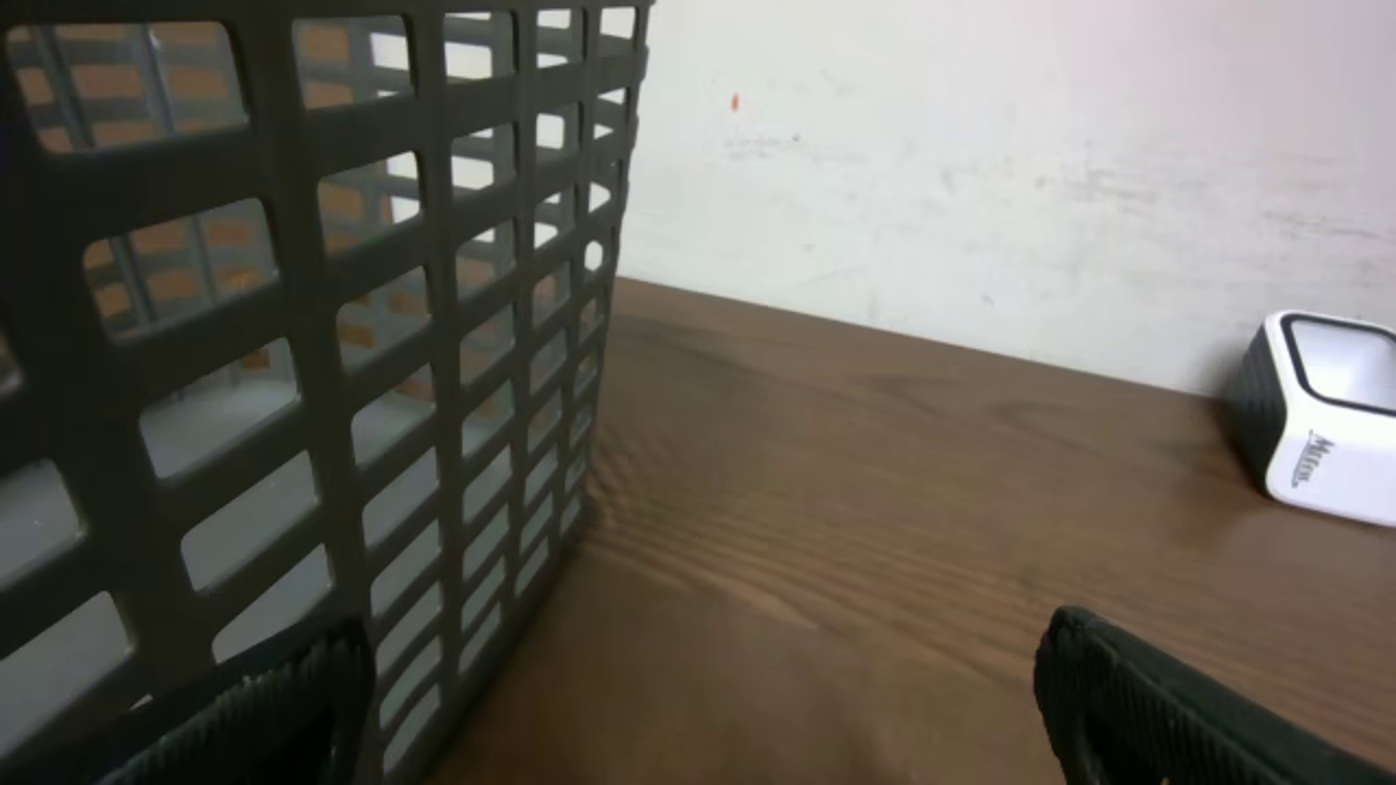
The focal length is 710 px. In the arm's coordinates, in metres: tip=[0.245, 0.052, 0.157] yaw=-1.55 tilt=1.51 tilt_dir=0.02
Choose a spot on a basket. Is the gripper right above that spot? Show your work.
Basket: pixel (313, 184)
Going straight down, the gripper lands: below the picture
Gap right in the picture ≈ -0.064 m
Gap up in the picture ≈ 0.045 m
Picture right, in the arm's axes = (cos(yaw), sin(yaw)) = (cos(-1.55), sin(-1.55)) = (0.021, -1.000)
Picture up, in the arm's axes = (-sin(yaw), cos(yaw)) = (1.000, 0.021)
Move = gap right × picture right + gap up × picture up = -0.064 × (0.021, -1.000) + 0.045 × (1.000, 0.021) = (0.044, 0.065) m
Target = tip + move = (0.245, 0.052) + (0.044, 0.065) = (0.289, 0.117) m
Length of the move = √(0.044² + 0.065²) = 0.078 m
Lined up (within 0.02 m)? 0.078 ≥ 0.02, so no
